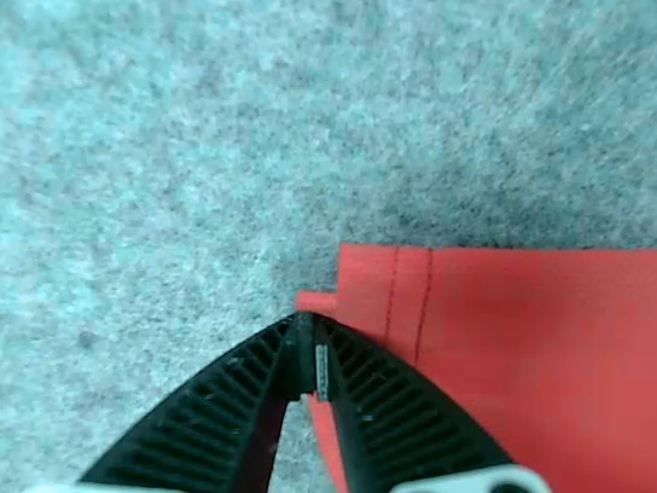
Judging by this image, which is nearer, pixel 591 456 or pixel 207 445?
pixel 207 445

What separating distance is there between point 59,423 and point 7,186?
55 millimetres

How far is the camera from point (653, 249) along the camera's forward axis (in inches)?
4.31

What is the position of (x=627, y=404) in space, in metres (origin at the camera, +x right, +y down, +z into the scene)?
(0.066, 0.035, 0.123)

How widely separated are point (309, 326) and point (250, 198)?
0.094 ft

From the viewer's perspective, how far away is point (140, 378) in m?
0.121

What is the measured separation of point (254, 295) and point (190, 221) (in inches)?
0.78

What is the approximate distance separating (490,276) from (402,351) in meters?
0.025

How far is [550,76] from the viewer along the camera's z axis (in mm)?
97

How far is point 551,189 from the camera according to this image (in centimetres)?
10.5

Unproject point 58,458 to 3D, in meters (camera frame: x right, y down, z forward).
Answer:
(-0.063, 0.049, 0.130)

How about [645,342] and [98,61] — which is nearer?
[98,61]

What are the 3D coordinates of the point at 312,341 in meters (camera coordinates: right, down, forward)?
(-0.003, 0.019, 0.112)

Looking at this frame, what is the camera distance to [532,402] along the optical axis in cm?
12.3

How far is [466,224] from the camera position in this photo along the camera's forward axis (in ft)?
0.354

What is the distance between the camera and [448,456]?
0.082 meters

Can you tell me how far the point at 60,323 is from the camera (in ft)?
0.377

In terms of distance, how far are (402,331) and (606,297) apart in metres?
0.042

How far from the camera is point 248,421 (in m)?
0.091

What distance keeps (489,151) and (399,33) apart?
27 mm

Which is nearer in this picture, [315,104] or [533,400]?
[315,104]
